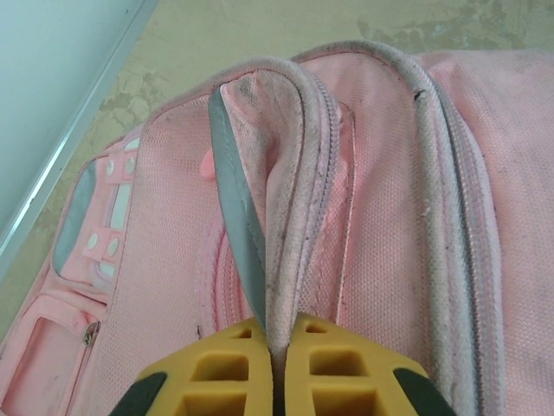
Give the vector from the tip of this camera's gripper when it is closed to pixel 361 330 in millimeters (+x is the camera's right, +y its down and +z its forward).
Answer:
(25, 2, 3)

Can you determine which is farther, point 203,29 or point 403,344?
point 203,29

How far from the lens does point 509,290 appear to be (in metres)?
0.102

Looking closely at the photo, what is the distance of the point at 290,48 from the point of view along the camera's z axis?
1.425 feet

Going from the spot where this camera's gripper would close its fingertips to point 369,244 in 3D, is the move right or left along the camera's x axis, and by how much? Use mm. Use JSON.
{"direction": "right", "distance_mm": 29}

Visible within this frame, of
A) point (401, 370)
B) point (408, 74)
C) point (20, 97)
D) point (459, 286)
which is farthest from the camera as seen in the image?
point (20, 97)

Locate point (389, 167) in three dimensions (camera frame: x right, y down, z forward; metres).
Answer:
(0.038, -0.012, 0.109)

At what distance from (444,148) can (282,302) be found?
6.4 cm

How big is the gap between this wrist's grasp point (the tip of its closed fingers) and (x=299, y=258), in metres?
0.027

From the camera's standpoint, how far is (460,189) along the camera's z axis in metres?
0.095

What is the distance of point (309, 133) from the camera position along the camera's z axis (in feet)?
0.287

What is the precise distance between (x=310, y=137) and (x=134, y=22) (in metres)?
0.550

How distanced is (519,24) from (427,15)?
103 mm

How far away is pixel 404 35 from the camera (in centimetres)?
41.2

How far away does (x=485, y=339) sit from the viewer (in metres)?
0.085

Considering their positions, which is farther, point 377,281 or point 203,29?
point 203,29

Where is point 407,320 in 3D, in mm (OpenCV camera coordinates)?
(36, 31, 90)

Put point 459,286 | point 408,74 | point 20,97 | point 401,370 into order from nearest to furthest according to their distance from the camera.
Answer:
1. point 401,370
2. point 459,286
3. point 408,74
4. point 20,97

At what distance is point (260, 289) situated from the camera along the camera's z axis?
0.306ft

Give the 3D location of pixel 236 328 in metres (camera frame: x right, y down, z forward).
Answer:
(-0.009, 0.030, 0.082)

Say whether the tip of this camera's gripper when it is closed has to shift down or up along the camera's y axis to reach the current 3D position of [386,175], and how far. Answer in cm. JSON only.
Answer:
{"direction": "up", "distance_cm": 4.4}

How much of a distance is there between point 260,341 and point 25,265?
426 millimetres

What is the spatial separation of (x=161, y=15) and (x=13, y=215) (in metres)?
0.353

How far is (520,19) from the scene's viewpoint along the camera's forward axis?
0.392m

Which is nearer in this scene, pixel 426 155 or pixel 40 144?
pixel 426 155

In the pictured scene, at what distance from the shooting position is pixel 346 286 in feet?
0.342
